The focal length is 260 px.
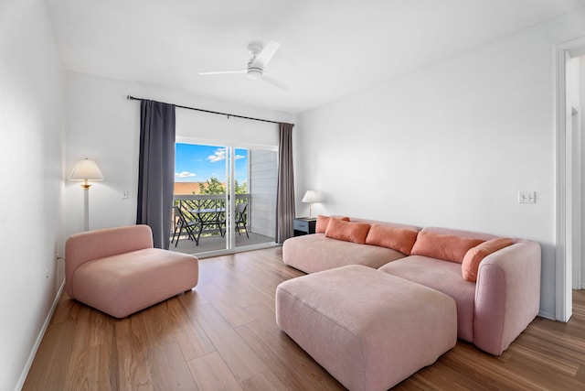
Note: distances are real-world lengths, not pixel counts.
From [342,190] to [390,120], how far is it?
1410 millimetres

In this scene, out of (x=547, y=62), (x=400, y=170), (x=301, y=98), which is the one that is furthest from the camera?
(x=301, y=98)

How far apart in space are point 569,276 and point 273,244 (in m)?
4.19

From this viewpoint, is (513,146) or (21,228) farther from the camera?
(513,146)

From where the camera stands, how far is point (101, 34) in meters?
2.66

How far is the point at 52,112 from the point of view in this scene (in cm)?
261

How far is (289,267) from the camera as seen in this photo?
400 centimetres

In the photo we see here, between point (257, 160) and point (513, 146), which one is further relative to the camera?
point (257, 160)

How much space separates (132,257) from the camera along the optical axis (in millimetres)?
2941

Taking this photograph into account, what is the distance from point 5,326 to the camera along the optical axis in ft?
4.59

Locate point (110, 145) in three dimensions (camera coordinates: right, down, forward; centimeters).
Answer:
(-255, -70, 370)

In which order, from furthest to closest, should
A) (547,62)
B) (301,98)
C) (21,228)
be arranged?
(301,98) > (547,62) > (21,228)

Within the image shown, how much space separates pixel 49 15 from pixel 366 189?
13.5 ft

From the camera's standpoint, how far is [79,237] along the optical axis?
2834 millimetres

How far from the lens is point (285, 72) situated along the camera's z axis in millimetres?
3568

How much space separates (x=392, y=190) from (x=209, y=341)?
9.84ft

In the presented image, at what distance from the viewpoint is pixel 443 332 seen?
1.86 m

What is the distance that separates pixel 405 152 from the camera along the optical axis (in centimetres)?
366

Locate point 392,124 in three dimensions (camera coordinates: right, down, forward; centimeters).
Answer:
(145, -103, 382)

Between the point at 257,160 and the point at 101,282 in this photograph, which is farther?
the point at 257,160

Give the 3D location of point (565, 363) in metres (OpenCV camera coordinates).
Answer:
(1.88, 1.15, 1.82)

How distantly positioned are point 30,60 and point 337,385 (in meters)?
2.99

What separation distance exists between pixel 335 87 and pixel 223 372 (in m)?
3.89
